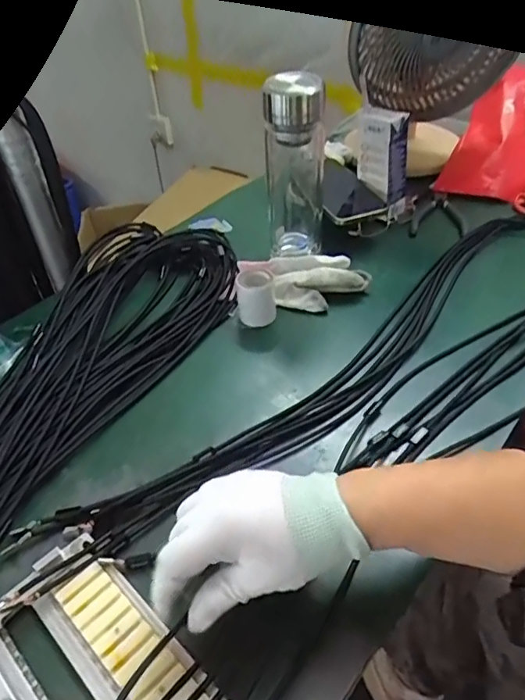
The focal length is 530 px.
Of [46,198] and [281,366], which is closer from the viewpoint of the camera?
[281,366]

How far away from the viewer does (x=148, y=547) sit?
0.39m

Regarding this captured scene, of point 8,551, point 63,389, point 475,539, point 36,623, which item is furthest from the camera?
point 63,389

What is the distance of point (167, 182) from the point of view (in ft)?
6.13

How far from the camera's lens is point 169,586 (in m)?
0.31

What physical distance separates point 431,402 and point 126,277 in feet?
1.19

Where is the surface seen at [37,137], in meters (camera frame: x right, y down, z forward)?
(-0.238, -0.225, 0.561)

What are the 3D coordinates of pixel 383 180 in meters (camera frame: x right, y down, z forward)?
(0.159, -0.223, 0.697)

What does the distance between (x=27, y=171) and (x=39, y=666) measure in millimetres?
473

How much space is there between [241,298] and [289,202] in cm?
15.5

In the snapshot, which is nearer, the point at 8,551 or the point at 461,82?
the point at 8,551

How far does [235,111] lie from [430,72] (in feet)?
2.83

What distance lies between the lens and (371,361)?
555 mm

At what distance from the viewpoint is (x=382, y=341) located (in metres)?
0.57

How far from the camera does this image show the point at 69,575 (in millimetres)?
374

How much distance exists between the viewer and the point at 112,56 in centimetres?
173.7

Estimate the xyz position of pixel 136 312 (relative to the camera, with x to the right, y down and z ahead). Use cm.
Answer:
(-14.3, -4.2, 60.1)

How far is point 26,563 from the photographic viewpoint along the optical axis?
1.294ft

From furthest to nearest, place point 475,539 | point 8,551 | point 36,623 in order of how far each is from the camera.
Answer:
1. point 8,551
2. point 36,623
3. point 475,539

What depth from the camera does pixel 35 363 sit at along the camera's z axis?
52.7 centimetres

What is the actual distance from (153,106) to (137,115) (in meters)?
0.08

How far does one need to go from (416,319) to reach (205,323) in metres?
0.23

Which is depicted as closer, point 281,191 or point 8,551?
point 8,551
